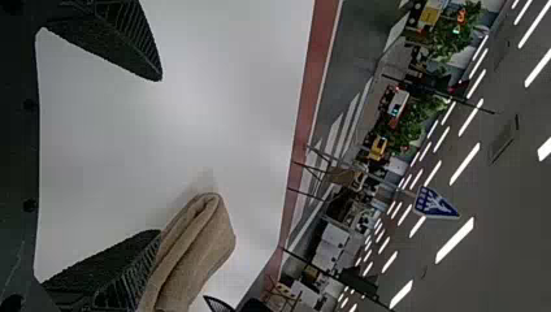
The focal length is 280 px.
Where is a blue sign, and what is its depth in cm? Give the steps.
Position in the image: (434, 203)
Opposite edges: (416, 198), (456, 211)
Size in pixels = √((456 - 416)² + (211 - 198)²) = 42 px
True size ≈ 45.1 cm
Depth = focal length × true size / size in pixels = 280 × 45.1 / 42 = 300.7 cm
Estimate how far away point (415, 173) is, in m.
9.234
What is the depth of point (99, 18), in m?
0.115
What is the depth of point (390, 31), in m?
5.516
